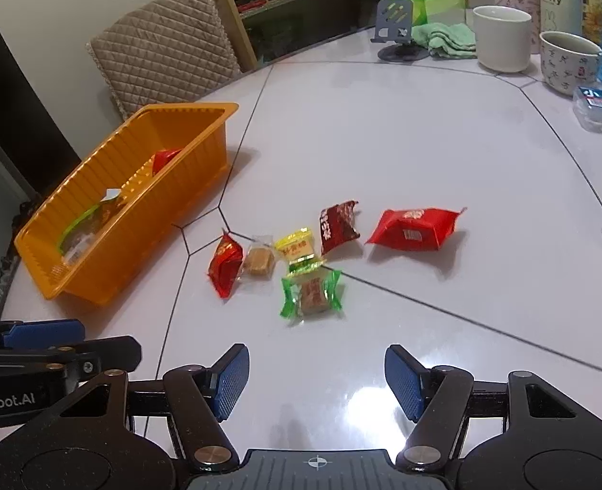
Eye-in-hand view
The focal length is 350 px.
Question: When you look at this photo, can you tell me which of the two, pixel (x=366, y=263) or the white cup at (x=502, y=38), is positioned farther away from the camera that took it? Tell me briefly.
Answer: The white cup at (x=502, y=38) is further.

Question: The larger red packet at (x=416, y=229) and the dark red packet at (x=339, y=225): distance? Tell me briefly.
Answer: 6.4 cm or so.

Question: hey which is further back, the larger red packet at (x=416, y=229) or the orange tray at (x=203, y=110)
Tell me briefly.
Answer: The orange tray is further.

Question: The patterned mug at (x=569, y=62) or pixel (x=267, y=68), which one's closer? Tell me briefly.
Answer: It looks like the patterned mug at (x=569, y=62) is nearer.

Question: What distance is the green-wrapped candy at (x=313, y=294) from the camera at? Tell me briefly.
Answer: 24.9 cm or so.

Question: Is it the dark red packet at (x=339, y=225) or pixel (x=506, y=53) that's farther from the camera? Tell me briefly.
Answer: Pixel (x=506, y=53), I'd say.

